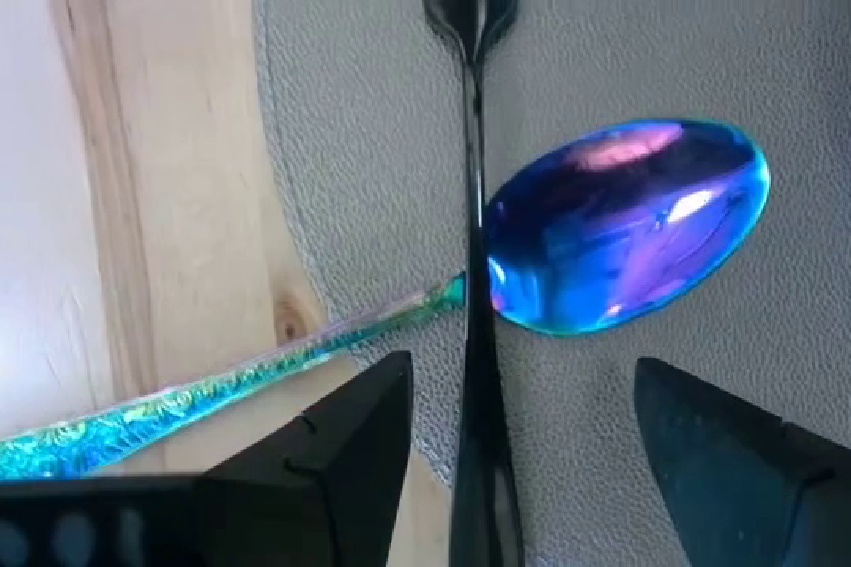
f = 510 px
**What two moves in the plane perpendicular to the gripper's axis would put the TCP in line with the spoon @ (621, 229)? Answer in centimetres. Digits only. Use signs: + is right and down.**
(1.8, -3.1)

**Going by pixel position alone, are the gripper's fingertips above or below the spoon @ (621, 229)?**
below

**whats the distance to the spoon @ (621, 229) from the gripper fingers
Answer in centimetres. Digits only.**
3.6

